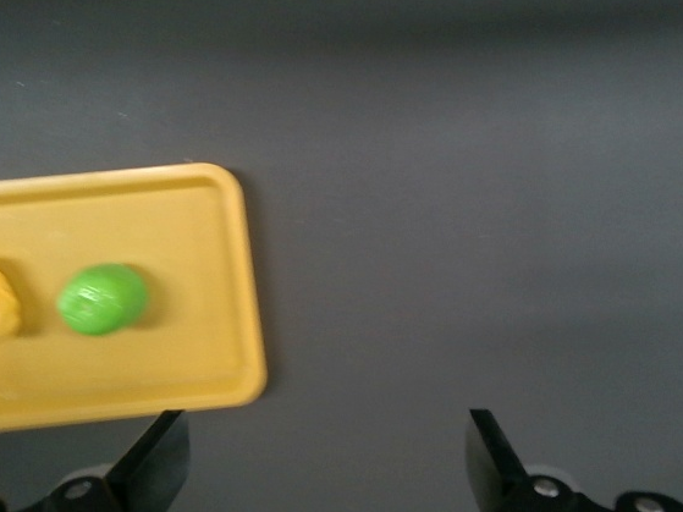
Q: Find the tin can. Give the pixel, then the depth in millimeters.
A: Can't see any tin can.
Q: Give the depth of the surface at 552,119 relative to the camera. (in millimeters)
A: 513 mm.
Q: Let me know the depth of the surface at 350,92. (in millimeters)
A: 499 mm.
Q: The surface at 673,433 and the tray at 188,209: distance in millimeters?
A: 642 mm.
